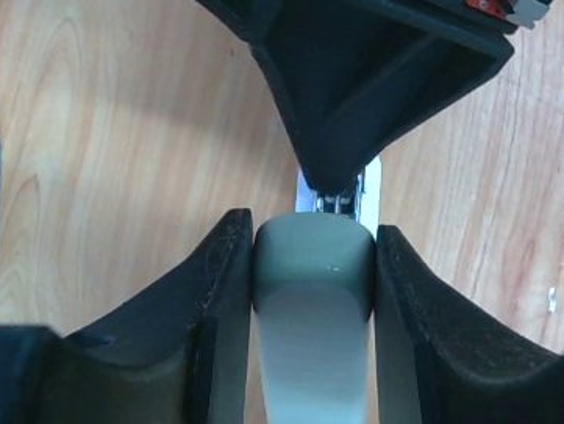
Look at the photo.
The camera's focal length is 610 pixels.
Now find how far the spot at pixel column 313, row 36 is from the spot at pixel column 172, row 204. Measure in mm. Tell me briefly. Estimated: 110 mm.
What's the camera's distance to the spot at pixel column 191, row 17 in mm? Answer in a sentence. It's roughly 230 mm from the lens.
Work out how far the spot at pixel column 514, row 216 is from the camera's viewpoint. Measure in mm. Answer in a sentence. I'd estimate 221 mm.
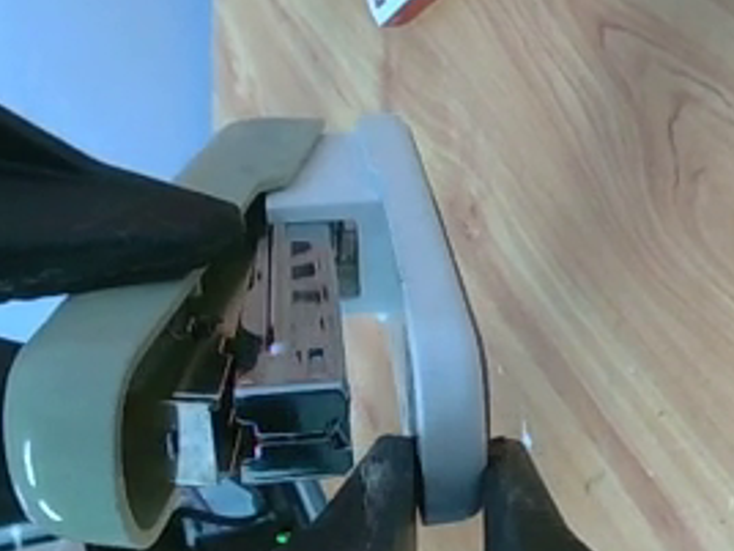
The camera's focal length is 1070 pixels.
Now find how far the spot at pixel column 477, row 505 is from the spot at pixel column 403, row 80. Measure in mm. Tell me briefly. Estimated: 323 mm.
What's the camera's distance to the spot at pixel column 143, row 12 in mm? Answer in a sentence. It's roughly 772 mm from the lens.
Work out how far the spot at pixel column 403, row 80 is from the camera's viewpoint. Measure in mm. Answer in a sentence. I'd estimate 438 mm.
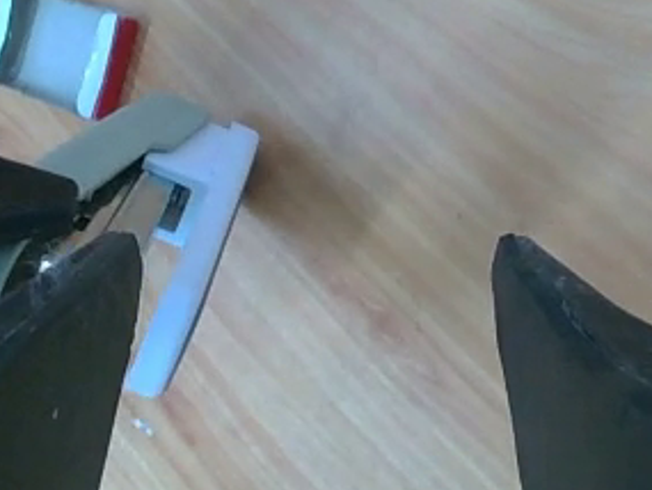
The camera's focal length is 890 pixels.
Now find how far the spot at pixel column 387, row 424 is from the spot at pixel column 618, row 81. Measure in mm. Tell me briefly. Estimated: 114 mm.
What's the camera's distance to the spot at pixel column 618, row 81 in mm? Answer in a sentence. It's roughly 220 mm from the lens.
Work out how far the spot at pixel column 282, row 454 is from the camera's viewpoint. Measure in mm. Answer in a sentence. I'd estimate 278 mm.
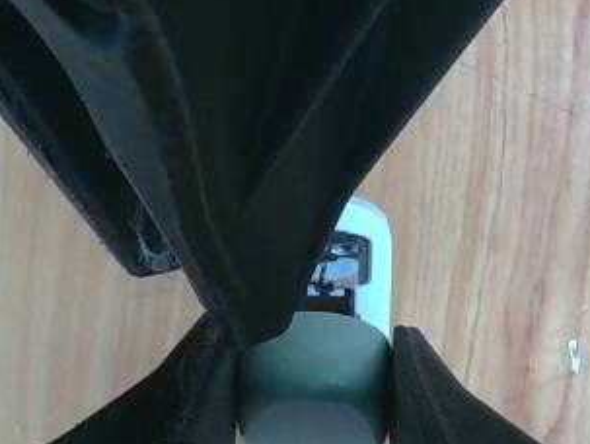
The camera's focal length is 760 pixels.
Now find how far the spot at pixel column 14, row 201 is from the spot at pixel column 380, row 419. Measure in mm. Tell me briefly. Estimated: 155 mm.
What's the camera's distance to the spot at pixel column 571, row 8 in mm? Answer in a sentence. It's roughly 209 mm from the lens.
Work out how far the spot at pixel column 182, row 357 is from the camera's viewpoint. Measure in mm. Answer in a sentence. I'd estimate 116 mm.
